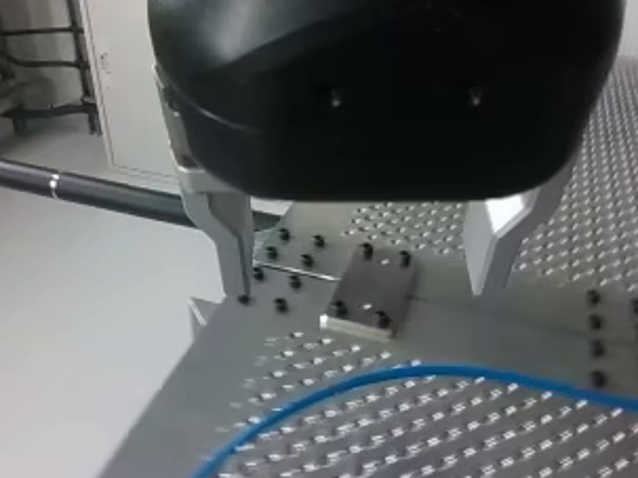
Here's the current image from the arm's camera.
More than 0.28 m between the camera and the spot at pixel (x=388, y=327)? Return a boolean. Answer: true
I'm trying to tell which is farther from the camera, the spot at pixel (x=161, y=460) or the spot at pixel (x=81, y=308). Answer: the spot at pixel (x=81, y=308)
Kindly provide the distance between the spot at pixel (x=150, y=129) and the spot at pixel (x=388, y=327). Answer: 1.64 m
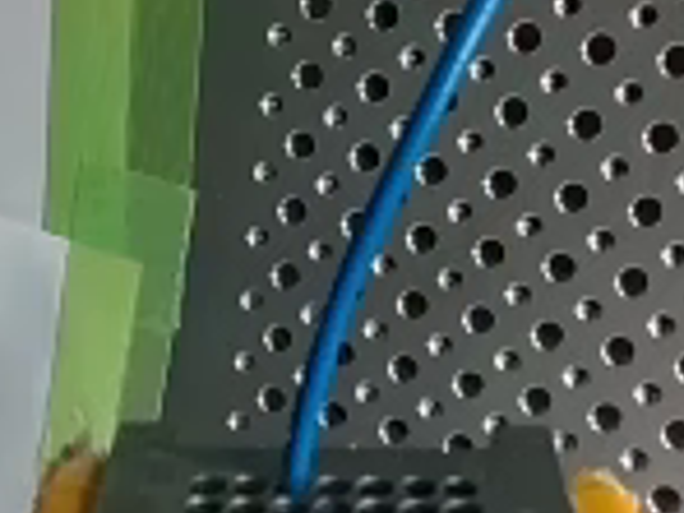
More than 0.95 m between the camera and the spot at pixel (x=108, y=191)? Return a boolean. Answer: false
I'm trying to tell which is farther from the camera, the spot at pixel (x=34, y=450) or the spot at pixel (x=492, y=159). Answer: the spot at pixel (x=34, y=450)
Kindly provide the distance between the spot at pixel (x=492, y=159) and the spot at pixel (x=108, y=191). Answer: 0.12 m
